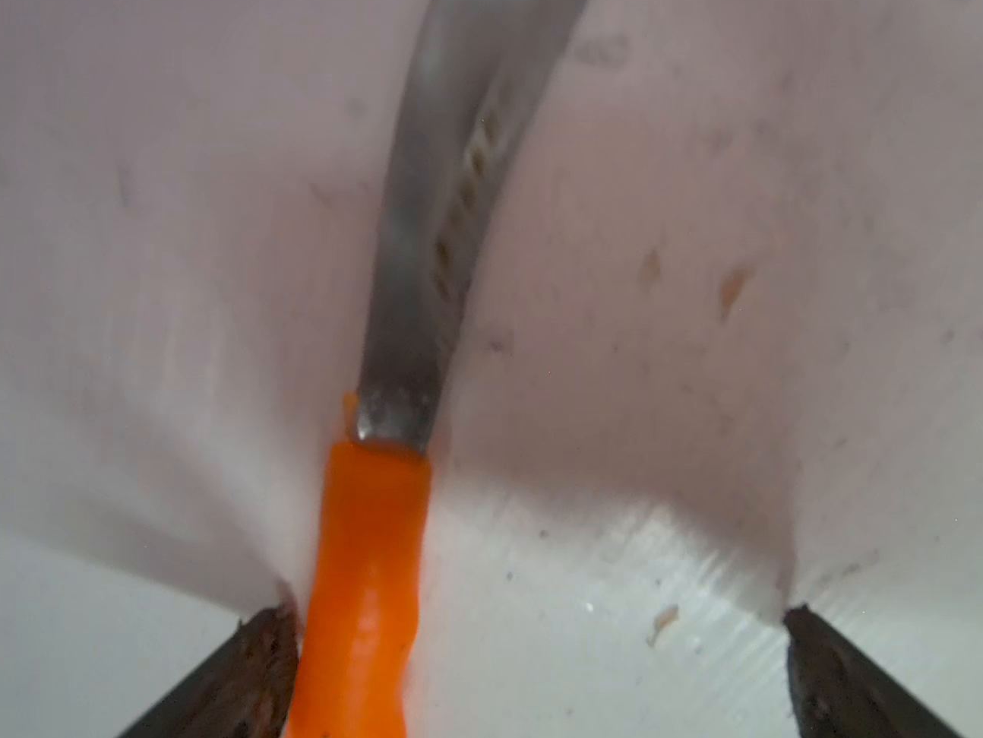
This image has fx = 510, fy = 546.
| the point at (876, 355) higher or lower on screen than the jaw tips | higher |
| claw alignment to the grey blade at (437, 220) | 12 mm to the left; 72 mm up |
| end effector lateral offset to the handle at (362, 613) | 28 mm to the left |
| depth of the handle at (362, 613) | 86 mm |
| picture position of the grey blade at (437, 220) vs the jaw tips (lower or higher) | higher |
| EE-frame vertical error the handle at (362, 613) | 12 mm up |
